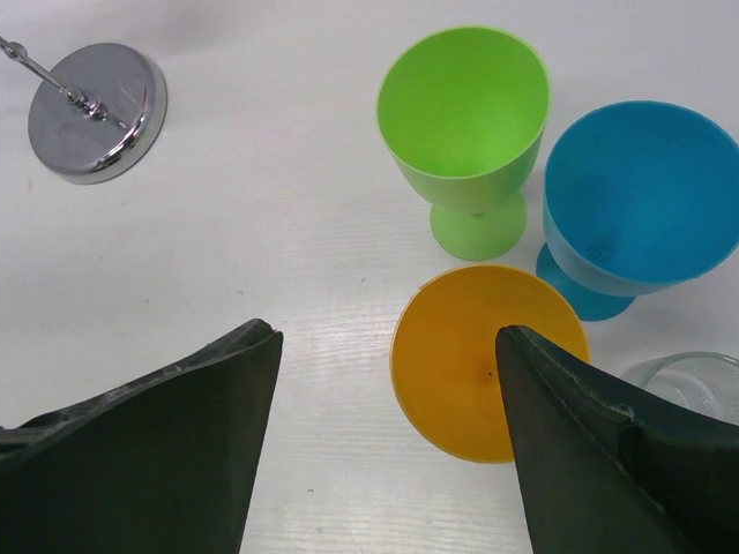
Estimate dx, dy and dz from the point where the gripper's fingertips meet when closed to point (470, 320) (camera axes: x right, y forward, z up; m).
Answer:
(0.051, 0.122, -0.006)

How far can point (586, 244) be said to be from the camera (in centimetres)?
30.6

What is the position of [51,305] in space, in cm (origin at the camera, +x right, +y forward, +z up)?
(-29.6, 47.7, -2.6)

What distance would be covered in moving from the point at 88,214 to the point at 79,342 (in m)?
0.124

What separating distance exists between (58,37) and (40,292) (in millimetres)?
289

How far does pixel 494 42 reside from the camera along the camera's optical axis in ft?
0.799

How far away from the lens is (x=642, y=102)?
0.211 meters

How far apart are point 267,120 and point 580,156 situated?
12.05 inches

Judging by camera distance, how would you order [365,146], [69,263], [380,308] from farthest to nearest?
[69,263], [365,146], [380,308]

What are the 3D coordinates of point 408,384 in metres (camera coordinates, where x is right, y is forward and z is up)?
(0.018, 0.229, -0.050)

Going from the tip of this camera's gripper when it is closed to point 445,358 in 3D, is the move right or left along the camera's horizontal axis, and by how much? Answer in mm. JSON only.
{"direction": "right", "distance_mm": 38}

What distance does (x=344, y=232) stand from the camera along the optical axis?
0.417 meters

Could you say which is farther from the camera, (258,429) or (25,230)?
(25,230)

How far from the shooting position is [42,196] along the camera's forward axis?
1.674 feet

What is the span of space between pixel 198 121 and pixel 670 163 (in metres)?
0.407

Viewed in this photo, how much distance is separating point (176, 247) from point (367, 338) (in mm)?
199

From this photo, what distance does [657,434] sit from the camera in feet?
0.214

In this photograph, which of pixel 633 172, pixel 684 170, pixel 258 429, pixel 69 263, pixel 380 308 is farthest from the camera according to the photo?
pixel 69 263

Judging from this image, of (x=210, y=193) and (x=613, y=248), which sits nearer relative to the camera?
(x=613, y=248)

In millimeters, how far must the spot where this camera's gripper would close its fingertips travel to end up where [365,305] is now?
249

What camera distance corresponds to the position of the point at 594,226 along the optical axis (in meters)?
0.299

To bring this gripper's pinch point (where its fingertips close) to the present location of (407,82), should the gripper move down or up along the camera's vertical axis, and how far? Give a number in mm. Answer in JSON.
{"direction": "up", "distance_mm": 119}

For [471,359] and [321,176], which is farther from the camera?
[321,176]

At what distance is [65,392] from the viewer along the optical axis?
45.1 cm

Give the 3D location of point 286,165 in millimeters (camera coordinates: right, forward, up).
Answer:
(-72, 446, 99)

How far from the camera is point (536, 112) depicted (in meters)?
0.242

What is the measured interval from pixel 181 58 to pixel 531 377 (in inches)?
20.21
